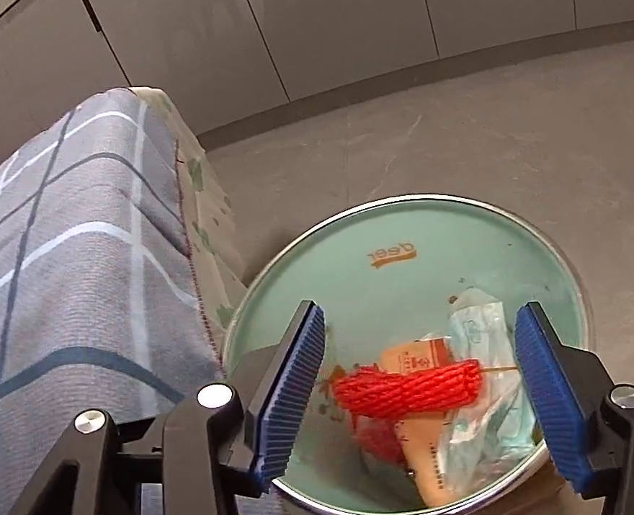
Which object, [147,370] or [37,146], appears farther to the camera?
[37,146]

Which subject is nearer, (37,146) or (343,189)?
(37,146)

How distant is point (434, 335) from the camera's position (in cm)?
39.7

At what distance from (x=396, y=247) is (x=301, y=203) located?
2.261ft

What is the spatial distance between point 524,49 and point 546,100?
21.3 centimetres

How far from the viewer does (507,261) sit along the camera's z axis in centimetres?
28.5

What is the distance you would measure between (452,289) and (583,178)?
572 millimetres

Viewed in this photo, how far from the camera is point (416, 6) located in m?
0.96

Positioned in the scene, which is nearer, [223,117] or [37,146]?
[37,146]

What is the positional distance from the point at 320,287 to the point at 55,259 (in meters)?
0.19

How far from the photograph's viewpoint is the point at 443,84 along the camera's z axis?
1104 millimetres

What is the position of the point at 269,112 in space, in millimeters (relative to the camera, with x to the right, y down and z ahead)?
(-147, -406, 1219)

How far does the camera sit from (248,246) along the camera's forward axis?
3.240ft

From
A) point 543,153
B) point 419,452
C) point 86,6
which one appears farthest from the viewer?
point 86,6

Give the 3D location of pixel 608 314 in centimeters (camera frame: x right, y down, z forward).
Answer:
(42.6, 9.8, 55.9)

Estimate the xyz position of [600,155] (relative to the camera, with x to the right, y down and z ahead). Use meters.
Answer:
(0.564, -0.197, 0.746)

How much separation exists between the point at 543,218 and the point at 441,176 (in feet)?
0.81

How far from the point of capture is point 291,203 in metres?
1.02

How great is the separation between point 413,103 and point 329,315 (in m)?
0.89

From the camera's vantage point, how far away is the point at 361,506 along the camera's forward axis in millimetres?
240

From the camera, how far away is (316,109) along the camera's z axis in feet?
3.96

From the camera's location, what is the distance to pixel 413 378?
0.30 metres

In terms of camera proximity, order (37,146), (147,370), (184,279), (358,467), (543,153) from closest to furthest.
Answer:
(147,370)
(184,279)
(358,467)
(37,146)
(543,153)
